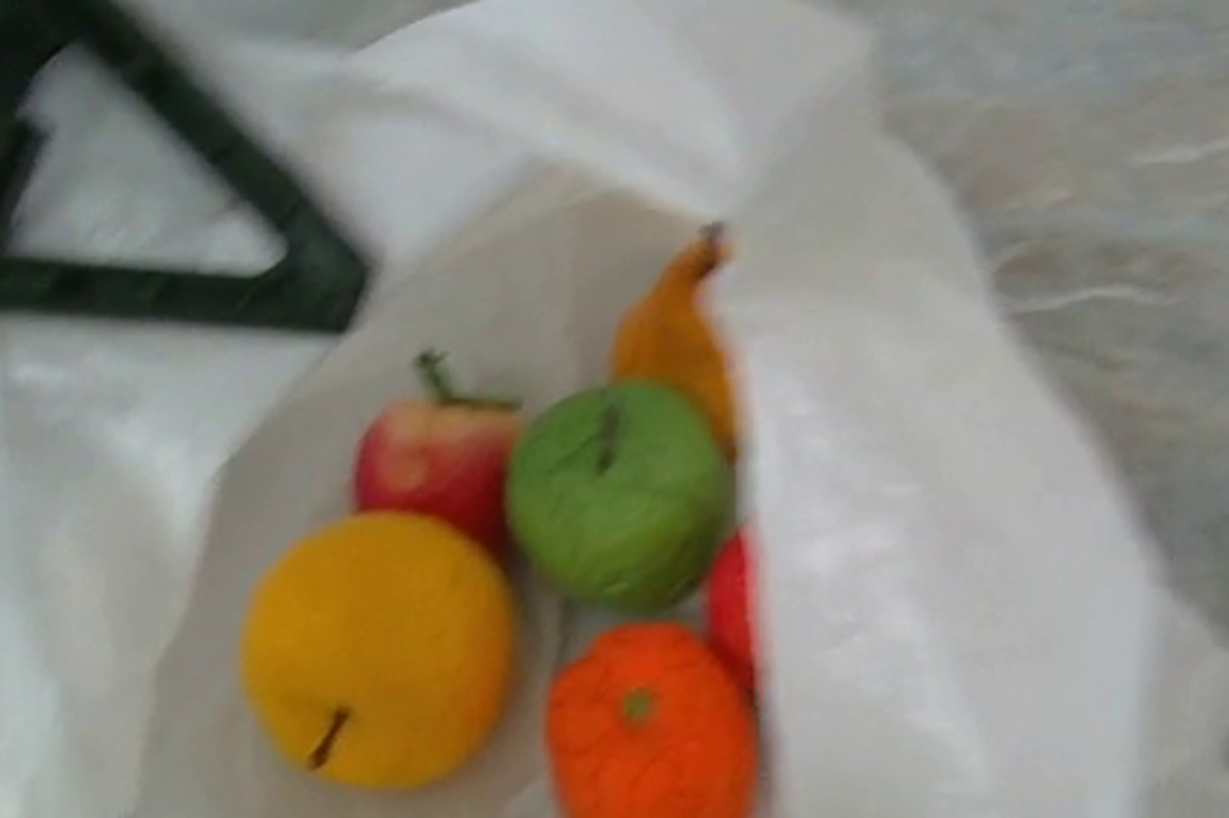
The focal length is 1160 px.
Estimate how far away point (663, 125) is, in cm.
19.5
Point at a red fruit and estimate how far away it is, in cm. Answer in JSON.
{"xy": [432, 459], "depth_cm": 37.0}
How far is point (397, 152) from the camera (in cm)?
20.0
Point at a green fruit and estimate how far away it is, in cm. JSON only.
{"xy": [615, 473], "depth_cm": 34.7}
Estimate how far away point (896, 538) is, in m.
0.192
